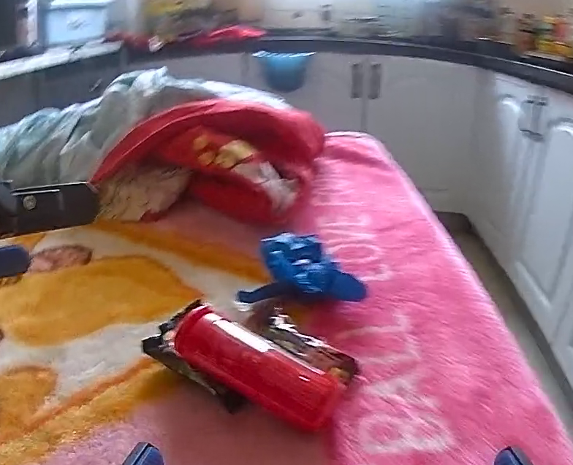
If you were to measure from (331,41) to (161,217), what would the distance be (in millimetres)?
1227

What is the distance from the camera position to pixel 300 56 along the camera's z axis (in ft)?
4.650

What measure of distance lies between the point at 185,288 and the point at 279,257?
3.16 inches

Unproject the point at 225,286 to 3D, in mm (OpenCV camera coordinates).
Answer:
(-47, 40, 340)

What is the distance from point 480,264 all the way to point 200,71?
1.184 metres

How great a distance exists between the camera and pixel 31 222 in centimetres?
17.2

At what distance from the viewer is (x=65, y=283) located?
0.351 meters

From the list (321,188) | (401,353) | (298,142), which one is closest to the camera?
(401,353)

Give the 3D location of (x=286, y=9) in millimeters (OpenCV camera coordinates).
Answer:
(-25, -1067, 1938)

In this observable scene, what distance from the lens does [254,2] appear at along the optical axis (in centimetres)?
189.2

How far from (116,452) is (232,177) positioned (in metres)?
0.265

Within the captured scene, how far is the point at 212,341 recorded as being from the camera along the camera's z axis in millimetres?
226

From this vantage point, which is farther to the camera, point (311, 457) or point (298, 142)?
point (298, 142)

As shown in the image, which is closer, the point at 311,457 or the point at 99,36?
the point at 311,457

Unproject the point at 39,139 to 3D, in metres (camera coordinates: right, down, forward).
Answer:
(-0.339, -0.145, 0.548)

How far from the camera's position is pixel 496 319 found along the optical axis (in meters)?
0.302

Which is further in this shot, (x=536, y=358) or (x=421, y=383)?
(x=536, y=358)

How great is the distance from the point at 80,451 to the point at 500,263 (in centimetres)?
138.5

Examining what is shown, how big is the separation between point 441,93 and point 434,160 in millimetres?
258

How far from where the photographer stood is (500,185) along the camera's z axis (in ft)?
4.402

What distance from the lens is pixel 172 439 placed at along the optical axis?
21.0 cm

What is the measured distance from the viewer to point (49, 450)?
7.81 inches

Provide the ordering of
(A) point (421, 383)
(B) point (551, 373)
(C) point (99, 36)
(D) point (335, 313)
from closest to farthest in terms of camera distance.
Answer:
(A) point (421, 383), (D) point (335, 313), (B) point (551, 373), (C) point (99, 36)
